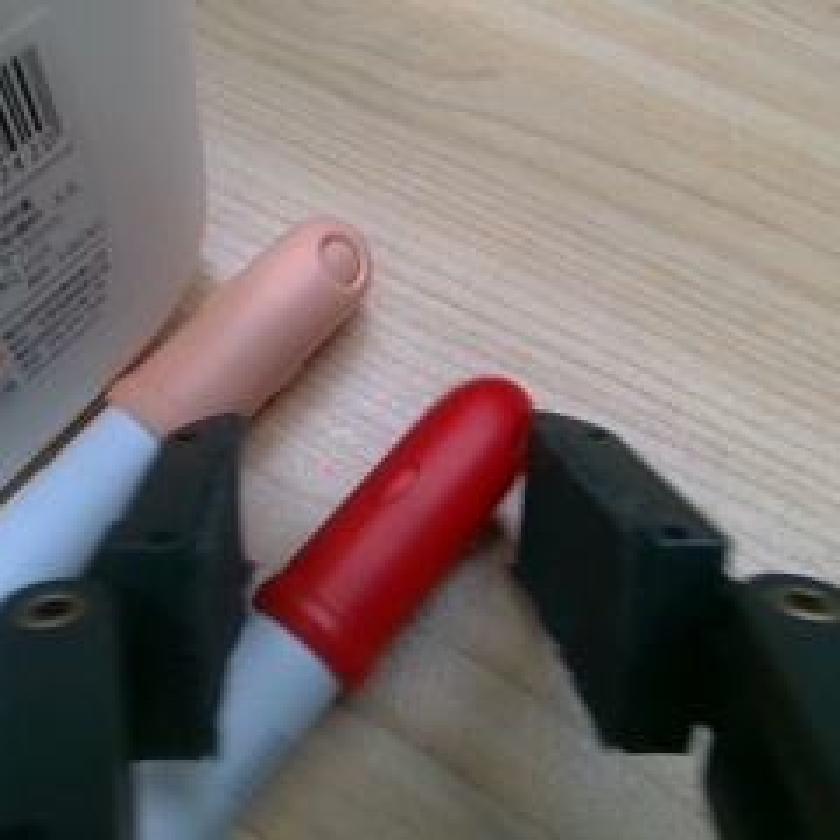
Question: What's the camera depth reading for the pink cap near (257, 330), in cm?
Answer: 10.8 cm

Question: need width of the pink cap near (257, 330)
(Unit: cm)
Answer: 1.6 cm

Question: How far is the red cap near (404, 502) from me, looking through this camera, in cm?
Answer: 8.7 cm

